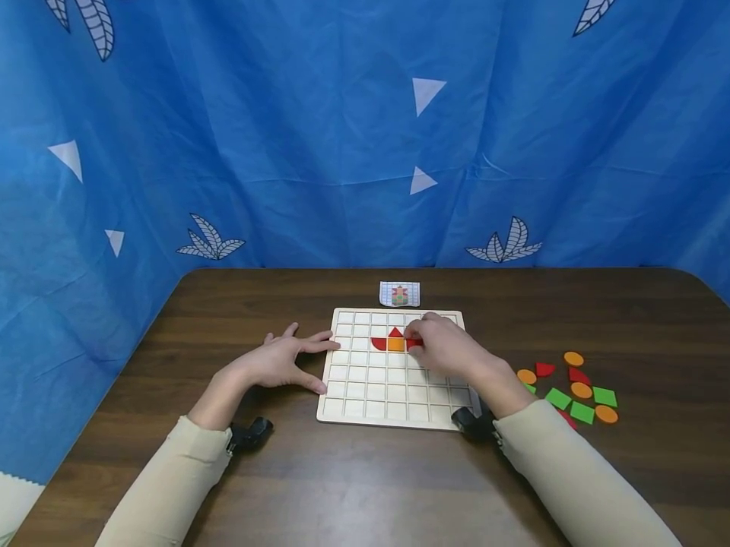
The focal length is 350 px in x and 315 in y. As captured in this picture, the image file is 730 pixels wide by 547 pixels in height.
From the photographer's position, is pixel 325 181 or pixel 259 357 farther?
pixel 325 181

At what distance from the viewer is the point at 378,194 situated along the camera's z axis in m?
0.593

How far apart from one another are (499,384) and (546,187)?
0.370 m

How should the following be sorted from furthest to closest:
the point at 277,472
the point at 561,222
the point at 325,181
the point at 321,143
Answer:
the point at 561,222
the point at 325,181
the point at 321,143
the point at 277,472

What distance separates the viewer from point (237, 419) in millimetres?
465

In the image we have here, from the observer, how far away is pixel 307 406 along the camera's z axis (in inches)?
19.39

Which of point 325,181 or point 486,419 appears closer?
point 486,419

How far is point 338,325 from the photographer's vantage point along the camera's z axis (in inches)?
23.83

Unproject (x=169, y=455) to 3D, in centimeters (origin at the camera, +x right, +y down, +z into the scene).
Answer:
(-21.4, 22.2, 36.8)

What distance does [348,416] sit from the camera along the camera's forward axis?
0.484 metres

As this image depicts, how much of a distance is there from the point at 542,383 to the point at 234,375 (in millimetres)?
427

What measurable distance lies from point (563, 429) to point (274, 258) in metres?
0.564

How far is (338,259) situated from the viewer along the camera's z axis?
2.333ft

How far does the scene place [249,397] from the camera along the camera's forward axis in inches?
19.69

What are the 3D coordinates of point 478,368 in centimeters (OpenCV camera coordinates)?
(13.4, 12.4, 42.3)

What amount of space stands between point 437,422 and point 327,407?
15.0 cm

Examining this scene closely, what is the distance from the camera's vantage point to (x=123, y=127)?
0.504 m

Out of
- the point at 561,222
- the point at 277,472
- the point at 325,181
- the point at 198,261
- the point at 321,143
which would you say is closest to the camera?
the point at 277,472

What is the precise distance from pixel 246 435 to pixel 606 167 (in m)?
0.677

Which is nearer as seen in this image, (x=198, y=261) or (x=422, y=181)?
(x=422, y=181)

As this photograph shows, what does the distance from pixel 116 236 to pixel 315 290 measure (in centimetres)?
34.2

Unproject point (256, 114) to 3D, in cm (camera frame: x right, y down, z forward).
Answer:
(-15.5, -25.3, 49.0)

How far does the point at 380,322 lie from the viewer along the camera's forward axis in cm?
61.2
